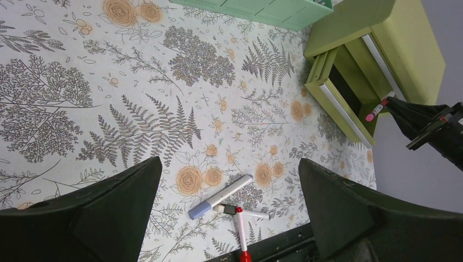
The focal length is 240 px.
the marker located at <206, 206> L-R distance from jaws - Left by 0.034 m.
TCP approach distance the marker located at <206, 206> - 0.051 m.
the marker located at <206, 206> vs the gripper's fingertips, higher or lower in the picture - Lower.
